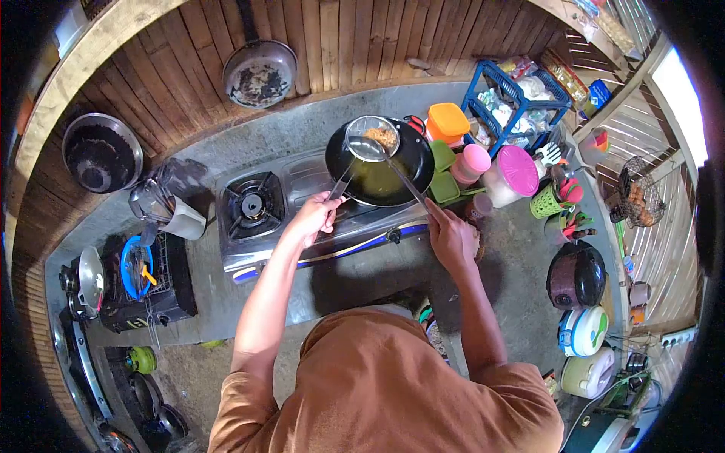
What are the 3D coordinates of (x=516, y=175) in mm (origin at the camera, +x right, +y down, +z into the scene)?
(581, -160, 706)

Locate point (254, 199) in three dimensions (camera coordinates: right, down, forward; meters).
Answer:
(-0.349, -0.060, 0.712)

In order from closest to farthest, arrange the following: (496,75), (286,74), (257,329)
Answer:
(257,329)
(286,74)
(496,75)

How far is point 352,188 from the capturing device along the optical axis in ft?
2.40

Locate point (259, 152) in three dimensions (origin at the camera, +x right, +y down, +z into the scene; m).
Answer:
(-0.369, -0.241, 0.777)

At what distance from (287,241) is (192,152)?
0.57 metres

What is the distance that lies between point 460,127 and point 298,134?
60.5cm

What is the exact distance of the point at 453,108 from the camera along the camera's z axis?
75.6cm

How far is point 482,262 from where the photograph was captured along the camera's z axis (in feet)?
2.65

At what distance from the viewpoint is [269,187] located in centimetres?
73.2

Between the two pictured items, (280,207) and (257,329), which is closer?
(257,329)

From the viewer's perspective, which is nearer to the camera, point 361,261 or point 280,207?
point 280,207

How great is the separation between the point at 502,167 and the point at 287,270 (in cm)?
77.2

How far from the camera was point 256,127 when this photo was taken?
657mm

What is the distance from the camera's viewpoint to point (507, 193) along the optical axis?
0.75m

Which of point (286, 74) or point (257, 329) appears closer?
point (257, 329)

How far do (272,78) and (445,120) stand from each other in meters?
0.62

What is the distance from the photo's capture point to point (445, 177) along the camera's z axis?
31.87 inches

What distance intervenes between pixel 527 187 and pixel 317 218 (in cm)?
76.8

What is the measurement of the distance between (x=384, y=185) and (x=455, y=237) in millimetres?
377

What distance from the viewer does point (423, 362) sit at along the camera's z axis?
298 mm

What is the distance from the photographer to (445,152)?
81.1cm

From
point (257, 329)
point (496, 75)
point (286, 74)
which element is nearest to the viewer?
point (257, 329)
